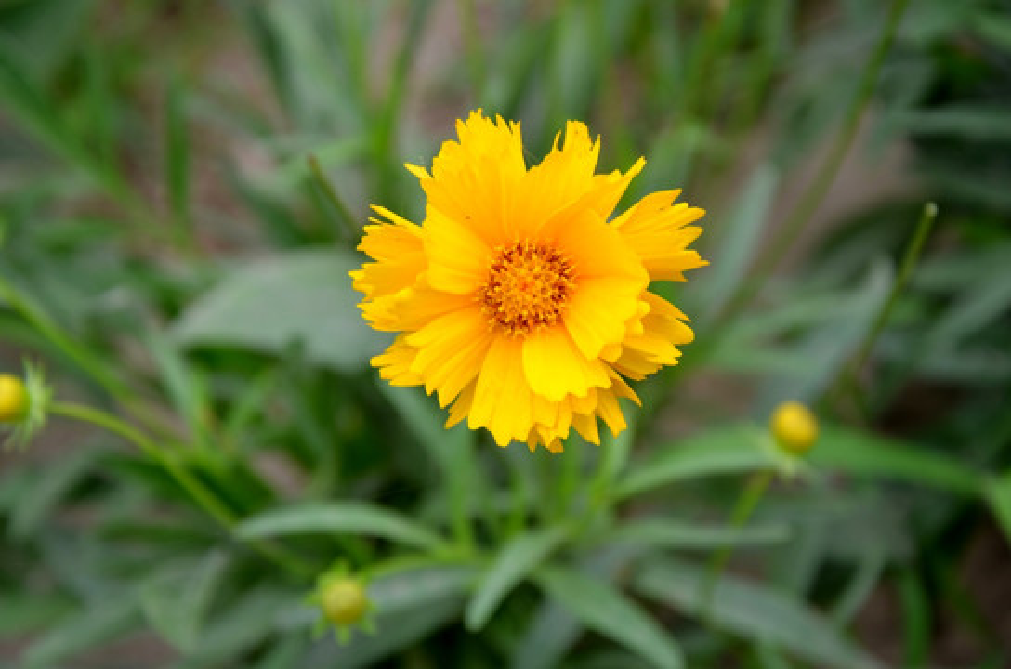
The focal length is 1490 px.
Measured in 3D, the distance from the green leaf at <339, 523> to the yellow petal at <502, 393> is 0.106 meters.
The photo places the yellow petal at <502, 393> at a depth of 0.206 meters.
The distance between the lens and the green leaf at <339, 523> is 0.302 meters.
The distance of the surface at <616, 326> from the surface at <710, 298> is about 0.179 meters.
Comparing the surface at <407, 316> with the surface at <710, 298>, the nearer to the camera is the surface at <407, 316>.
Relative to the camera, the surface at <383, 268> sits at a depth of 0.199 meters.
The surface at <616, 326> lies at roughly 0.195 meters from the camera.
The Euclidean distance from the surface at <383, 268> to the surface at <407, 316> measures 0.007 meters.
